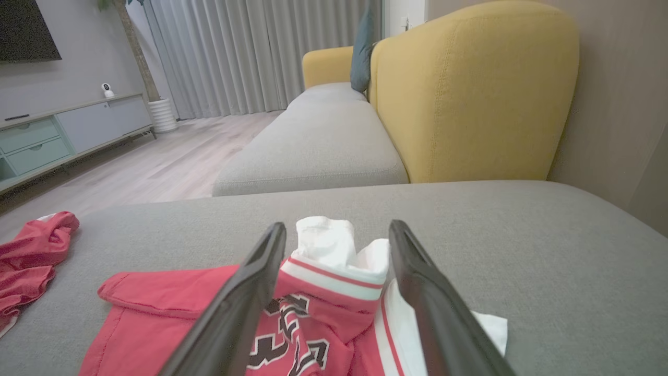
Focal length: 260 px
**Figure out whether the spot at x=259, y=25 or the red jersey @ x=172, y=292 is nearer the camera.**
red jersey @ x=172, y=292

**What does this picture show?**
Two gripper fingers reach toward a red and white piece of clothing lying on a grey cushioned surface in a living room.

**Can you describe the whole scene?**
The view is of a living room from just above a grey upholstered seat, with red clothing lying on it and two dark gripper fingers in front. Behind it is a long sofa section, with long grey curtains at the back of the room. On the left are a low cabinet, part of a dark screen on the wall and a plant in a white pot.

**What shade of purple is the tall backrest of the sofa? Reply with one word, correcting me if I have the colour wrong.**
Yellow

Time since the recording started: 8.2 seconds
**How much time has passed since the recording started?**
8.2 seconds

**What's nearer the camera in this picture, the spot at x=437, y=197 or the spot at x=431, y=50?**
spot at x=437, y=197

